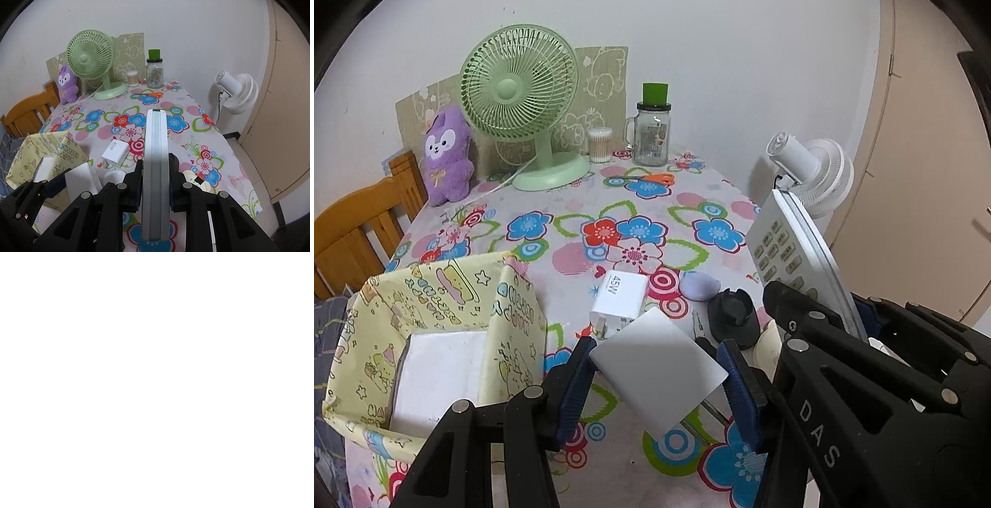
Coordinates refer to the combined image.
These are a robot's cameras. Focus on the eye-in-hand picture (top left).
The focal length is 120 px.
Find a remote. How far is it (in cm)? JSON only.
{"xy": [155, 165], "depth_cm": 9.1}
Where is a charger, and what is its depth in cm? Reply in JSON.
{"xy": [115, 153], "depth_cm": 24.6}
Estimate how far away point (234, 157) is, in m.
0.249
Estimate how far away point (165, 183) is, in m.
0.083
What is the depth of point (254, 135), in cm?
91.8
